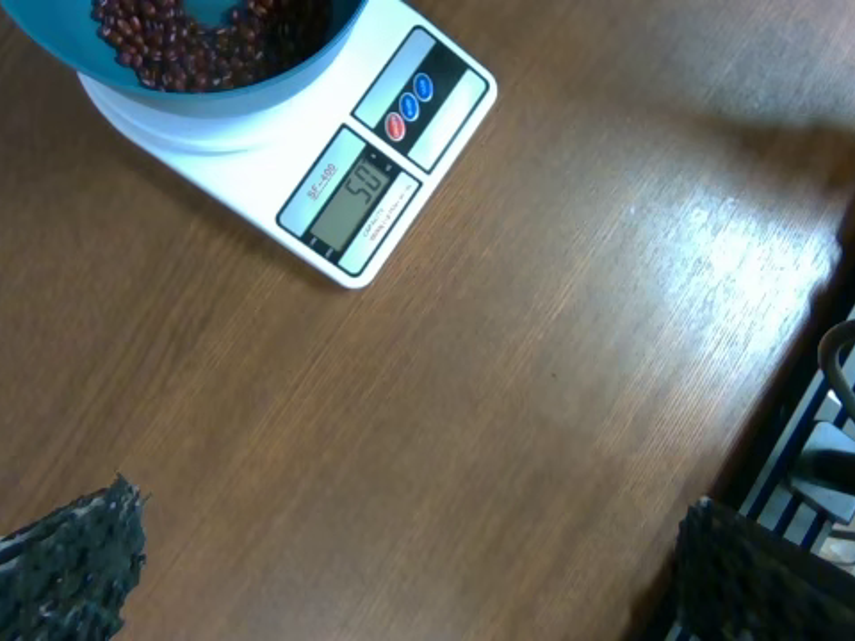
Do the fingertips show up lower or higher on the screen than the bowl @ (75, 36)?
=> lower
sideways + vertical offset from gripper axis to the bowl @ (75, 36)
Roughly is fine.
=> 16cm to the left; 7cm up
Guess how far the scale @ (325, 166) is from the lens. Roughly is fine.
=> about 32cm
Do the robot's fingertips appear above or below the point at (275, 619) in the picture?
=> above
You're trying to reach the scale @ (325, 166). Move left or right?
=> left
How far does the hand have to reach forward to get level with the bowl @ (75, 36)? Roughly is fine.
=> about 22cm
